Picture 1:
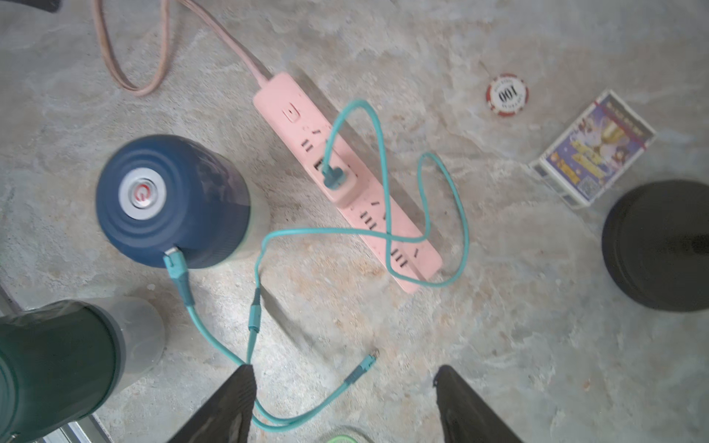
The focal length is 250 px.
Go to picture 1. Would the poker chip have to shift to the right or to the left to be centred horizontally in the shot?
left
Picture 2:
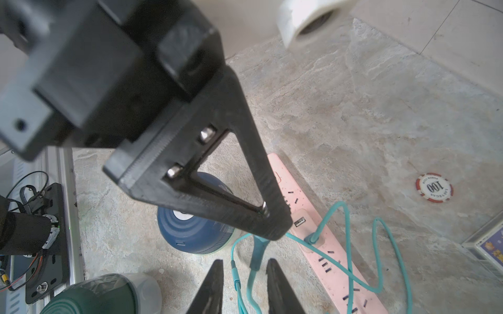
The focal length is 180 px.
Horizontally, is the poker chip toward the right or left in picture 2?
right
